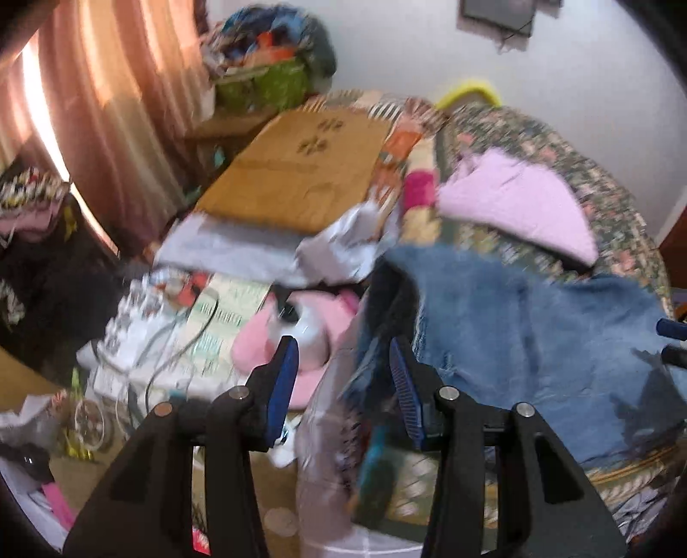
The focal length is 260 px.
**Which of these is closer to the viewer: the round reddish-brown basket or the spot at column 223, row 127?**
No round reddish-brown basket visible.

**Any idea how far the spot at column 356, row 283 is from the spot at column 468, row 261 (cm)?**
Roughly 22.6 cm.

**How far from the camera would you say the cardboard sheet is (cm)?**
Roughly 51.7 cm.

